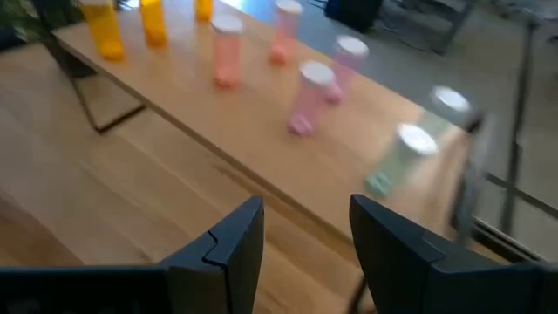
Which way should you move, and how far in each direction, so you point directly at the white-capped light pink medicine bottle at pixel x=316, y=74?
0.5 in to the right, 1.5 in up
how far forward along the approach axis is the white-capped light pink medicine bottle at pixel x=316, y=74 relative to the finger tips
about 5.0 in
